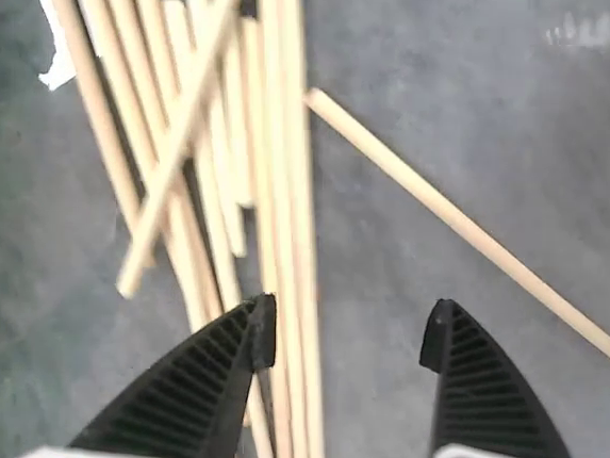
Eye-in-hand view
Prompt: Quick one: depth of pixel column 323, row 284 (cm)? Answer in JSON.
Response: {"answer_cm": 16.4}

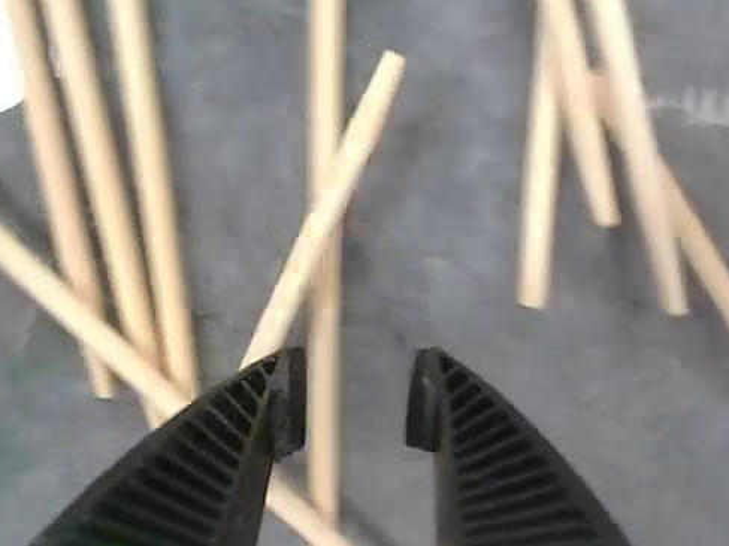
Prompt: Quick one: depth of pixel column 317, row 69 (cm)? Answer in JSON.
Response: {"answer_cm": 13.5}

